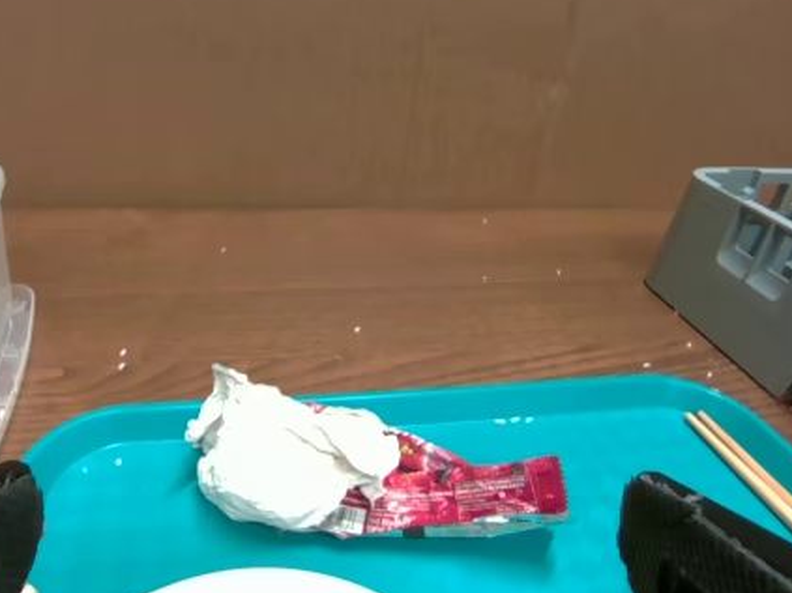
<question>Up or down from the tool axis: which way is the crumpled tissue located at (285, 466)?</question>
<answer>Shift down.</answer>
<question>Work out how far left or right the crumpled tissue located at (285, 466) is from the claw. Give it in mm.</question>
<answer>21 mm left, approximately.</answer>
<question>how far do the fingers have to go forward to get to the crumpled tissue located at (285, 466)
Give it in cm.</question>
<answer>About 13.5 cm along the axis.</answer>
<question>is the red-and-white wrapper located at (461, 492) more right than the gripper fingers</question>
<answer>Yes.</answer>
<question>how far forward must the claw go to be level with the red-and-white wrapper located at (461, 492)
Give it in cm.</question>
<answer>Around 13.8 cm forward.</answer>
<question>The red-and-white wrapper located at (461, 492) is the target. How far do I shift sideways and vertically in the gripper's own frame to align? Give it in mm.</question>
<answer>You'd move 60 mm right and 139 mm down.</answer>
